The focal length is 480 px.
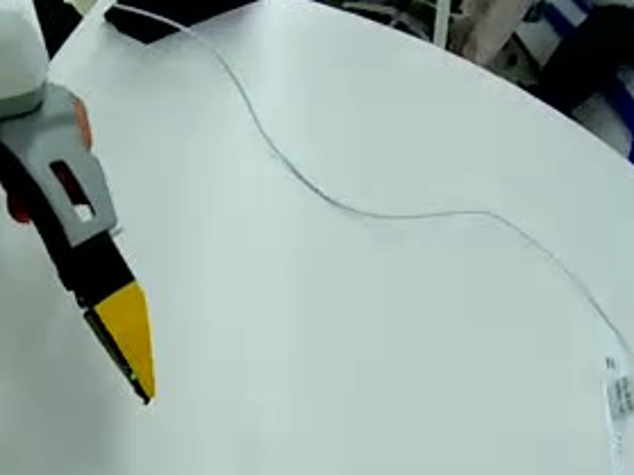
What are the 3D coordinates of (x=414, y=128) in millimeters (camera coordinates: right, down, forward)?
(109, -118, 505)

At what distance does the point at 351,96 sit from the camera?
1.639 feet

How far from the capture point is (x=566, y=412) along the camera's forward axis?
0.359 meters

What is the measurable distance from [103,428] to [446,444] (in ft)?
0.721

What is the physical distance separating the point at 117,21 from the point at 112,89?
121 millimetres

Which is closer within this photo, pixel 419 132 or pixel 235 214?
pixel 235 214

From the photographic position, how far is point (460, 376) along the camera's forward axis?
0.332 metres

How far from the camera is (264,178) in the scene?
0.376 meters

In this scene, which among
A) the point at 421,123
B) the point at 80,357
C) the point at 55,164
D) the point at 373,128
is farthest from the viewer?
the point at 421,123

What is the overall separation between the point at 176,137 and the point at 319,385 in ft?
0.733

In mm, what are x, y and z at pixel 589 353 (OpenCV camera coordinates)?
(278, 93, 415)

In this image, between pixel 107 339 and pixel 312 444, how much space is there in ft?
0.485

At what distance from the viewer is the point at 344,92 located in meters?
0.500

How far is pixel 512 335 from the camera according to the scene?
1.245 feet

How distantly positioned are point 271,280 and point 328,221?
0.254 feet

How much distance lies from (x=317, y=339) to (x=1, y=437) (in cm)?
20.0

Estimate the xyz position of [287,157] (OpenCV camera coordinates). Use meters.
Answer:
(-0.022, -0.066, 0.399)

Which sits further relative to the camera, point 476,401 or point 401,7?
point 401,7

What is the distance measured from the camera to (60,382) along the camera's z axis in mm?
226

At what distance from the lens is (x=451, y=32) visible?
2172mm

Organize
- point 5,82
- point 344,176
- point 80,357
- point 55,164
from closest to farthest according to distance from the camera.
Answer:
point 5,82
point 55,164
point 80,357
point 344,176

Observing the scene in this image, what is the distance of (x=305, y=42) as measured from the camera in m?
0.550

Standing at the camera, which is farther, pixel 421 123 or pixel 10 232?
pixel 421 123
